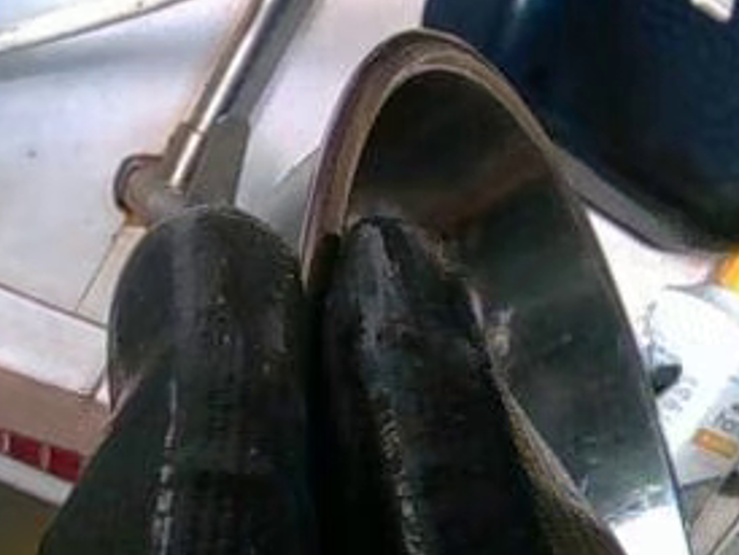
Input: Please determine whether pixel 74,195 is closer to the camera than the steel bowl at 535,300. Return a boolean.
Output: False
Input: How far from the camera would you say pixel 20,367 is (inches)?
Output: 19.5in
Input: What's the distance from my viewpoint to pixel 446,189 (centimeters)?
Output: 21.0cm
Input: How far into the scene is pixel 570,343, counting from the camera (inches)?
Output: 9.2in
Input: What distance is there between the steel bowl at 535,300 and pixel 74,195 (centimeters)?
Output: 29.9cm
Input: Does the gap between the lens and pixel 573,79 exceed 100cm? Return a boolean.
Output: False
